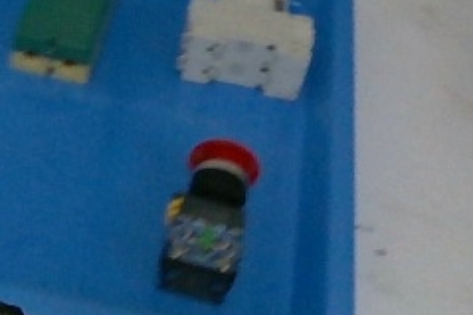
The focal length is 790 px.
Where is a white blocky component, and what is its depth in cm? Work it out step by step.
Position in the image: (244, 38)
Edges: (187, 25), (311, 49)
Apparent span = √((311 - 187)² + (49 - 25)²) = 126 px
True span ≈ 7.6 cm
Depth = focal length × true span / apparent span = 790 × 7.6 / 126 = 47.7 cm
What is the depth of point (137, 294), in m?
0.374
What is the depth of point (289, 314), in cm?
38.6
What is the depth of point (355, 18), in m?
0.525
